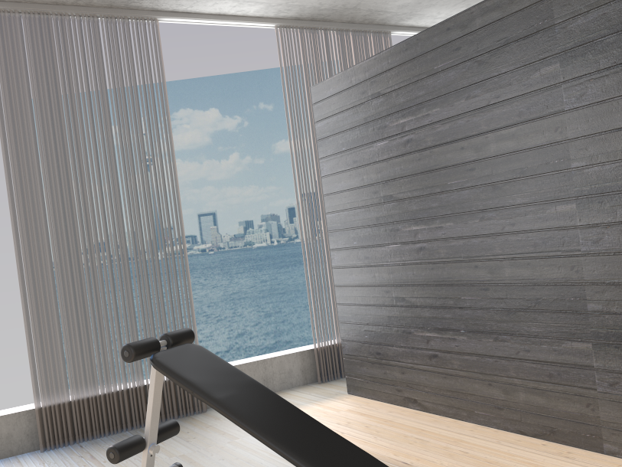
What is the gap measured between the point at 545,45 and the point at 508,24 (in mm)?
245

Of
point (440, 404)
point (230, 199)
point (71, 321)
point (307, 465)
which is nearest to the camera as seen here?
point (307, 465)

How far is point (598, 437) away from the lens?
9.96 ft

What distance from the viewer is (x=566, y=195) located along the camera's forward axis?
307cm

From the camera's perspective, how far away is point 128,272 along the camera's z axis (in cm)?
444

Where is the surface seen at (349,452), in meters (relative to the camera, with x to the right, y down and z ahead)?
(0.15, 0.88, 2.72)

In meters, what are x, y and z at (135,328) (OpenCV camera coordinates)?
(-1.16, 0.63, 4.41)

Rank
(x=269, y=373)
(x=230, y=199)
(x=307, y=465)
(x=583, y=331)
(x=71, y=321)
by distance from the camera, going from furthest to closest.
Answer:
(x=230, y=199) > (x=269, y=373) > (x=71, y=321) > (x=583, y=331) > (x=307, y=465)

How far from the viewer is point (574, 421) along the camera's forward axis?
314 centimetres

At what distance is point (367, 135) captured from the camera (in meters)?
4.24

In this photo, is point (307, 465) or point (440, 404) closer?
point (307, 465)

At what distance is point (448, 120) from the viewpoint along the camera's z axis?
3635 millimetres

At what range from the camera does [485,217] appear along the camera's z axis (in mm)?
3479

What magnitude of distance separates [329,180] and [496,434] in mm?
1991

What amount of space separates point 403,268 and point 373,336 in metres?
0.57

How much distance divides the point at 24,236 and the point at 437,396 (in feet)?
8.79

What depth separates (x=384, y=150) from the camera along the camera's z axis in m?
4.11

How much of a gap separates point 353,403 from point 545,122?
7.22 feet

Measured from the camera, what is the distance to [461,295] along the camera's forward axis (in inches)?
145

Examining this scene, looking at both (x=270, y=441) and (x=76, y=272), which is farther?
(x=76, y=272)

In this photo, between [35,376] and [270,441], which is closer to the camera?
[270,441]

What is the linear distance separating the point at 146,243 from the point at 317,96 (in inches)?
60.0

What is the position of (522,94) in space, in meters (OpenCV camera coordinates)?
(0.98, -0.64, 3.22)
